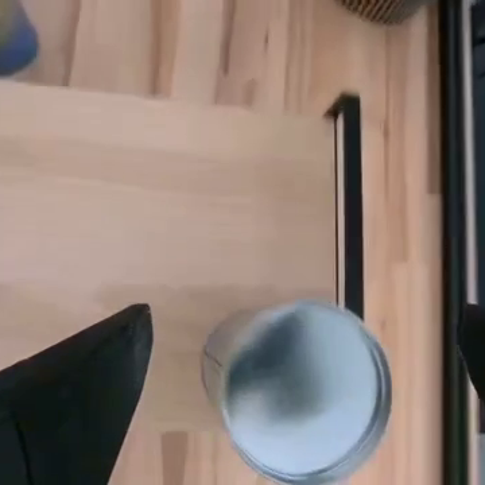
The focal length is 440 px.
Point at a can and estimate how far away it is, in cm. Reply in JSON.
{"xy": [295, 369], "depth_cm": 16.8}
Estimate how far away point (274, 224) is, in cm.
27.9
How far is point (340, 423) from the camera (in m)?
0.169
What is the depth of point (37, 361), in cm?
7.3
